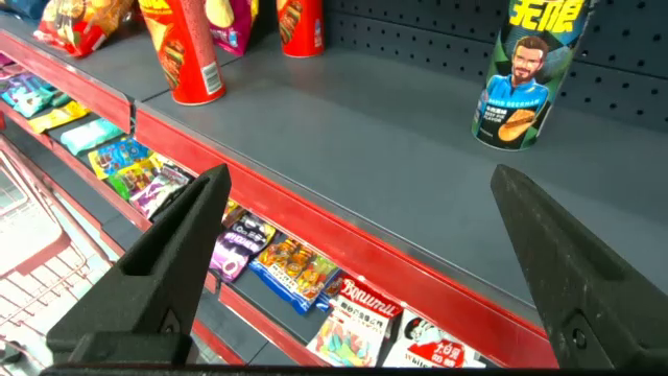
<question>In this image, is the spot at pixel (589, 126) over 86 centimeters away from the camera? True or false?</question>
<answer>false</answer>
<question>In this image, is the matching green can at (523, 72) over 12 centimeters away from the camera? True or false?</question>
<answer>true</answer>
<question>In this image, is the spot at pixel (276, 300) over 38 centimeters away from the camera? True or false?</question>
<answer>true</answer>
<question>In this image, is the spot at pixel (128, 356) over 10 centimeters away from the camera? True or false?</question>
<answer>false</answer>
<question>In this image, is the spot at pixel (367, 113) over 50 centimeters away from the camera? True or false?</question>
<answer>false</answer>
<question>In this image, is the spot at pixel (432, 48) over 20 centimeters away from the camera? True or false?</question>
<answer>true</answer>
